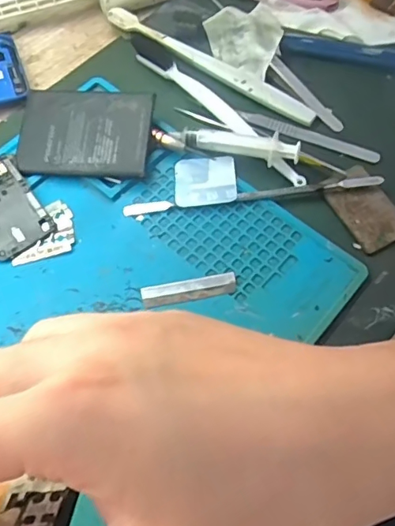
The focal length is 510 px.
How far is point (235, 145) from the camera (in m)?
0.340
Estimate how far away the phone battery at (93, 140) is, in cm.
35.0
